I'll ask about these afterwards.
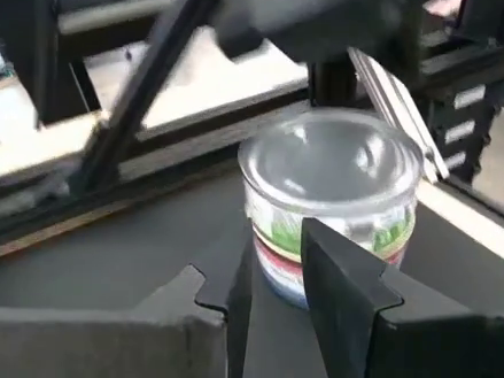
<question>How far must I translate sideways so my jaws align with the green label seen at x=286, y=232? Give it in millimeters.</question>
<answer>9 mm right</answer>
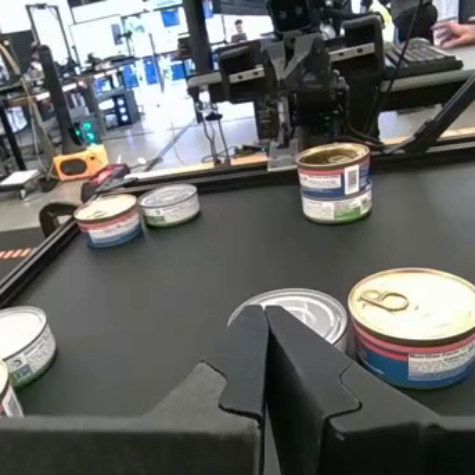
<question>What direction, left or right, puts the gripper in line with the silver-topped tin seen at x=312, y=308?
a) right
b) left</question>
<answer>a)</answer>
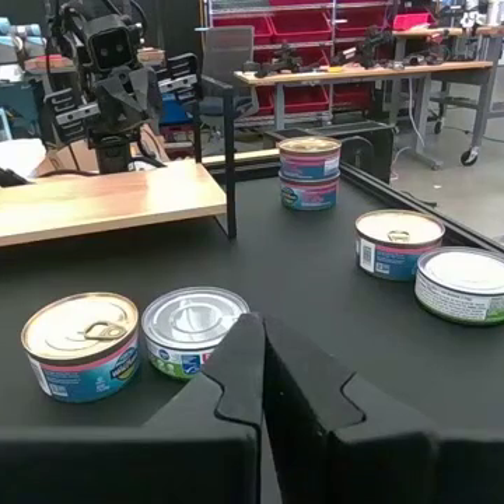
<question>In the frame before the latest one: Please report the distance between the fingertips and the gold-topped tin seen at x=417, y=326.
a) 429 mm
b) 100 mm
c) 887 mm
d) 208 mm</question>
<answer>d)</answer>
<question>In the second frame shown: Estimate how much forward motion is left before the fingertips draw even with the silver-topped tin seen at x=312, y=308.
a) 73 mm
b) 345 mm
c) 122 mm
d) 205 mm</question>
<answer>d)</answer>
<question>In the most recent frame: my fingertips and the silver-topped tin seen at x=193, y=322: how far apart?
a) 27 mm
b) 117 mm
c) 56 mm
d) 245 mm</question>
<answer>d)</answer>
